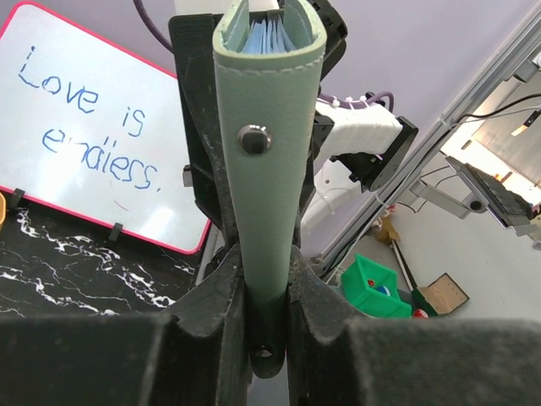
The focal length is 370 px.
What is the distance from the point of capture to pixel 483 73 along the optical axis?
2.279ft

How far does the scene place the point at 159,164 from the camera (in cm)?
65.3

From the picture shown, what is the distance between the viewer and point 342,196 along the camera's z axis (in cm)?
56.0

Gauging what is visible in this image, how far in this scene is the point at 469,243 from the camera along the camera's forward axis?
2.860 metres

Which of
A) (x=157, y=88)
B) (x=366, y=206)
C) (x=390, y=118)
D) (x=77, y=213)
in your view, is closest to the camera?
(x=390, y=118)

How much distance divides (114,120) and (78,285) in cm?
28.0

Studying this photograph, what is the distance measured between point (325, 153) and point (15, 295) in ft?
1.411

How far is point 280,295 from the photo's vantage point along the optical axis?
106mm

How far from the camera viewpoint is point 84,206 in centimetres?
60.0

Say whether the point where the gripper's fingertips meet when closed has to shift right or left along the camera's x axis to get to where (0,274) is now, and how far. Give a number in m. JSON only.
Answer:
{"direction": "left", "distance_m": 0.353}

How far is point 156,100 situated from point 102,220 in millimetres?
232

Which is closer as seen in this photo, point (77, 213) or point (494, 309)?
point (77, 213)

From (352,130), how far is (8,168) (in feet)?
1.696

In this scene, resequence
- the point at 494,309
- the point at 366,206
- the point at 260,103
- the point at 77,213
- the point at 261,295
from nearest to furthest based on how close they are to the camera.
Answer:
1. the point at 260,103
2. the point at 261,295
3. the point at 77,213
4. the point at 366,206
5. the point at 494,309

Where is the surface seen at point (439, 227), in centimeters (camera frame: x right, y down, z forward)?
(148.7, 22.0, 319.5)

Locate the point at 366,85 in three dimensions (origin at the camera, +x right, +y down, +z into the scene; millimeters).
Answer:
(192, -235, 728)

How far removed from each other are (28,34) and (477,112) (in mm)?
819

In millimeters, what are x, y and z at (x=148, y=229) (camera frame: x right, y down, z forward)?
(-213, 47, 638)

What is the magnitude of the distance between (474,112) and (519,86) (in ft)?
0.290

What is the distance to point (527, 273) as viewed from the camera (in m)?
2.355

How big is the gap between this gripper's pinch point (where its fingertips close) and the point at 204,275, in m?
0.566

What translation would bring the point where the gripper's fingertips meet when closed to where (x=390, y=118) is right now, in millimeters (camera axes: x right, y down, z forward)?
(165, -133, 346)

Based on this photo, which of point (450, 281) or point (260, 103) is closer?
point (260, 103)

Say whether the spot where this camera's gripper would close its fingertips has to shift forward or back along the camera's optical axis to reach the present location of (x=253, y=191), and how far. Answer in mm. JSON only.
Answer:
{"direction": "back", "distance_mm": 69}

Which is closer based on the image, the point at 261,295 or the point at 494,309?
the point at 261,295

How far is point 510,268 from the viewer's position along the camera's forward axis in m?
2.467

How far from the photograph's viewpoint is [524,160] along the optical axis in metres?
3.082
